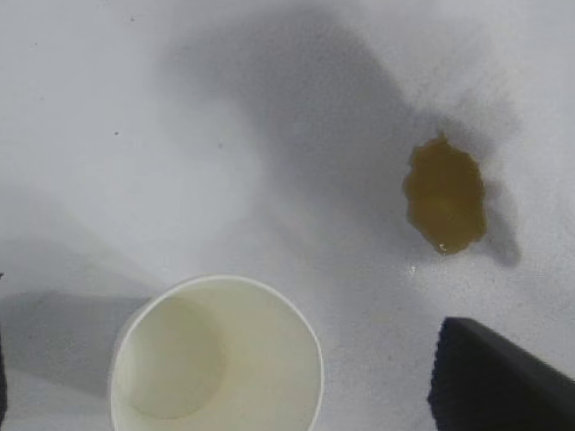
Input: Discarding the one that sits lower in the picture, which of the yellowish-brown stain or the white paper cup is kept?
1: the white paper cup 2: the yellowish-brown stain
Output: 2
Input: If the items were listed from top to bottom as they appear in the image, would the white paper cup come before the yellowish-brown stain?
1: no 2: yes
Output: 1
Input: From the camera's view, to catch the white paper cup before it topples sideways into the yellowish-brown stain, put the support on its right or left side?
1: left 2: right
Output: 2
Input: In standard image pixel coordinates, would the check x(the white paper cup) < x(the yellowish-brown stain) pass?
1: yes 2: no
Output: 1
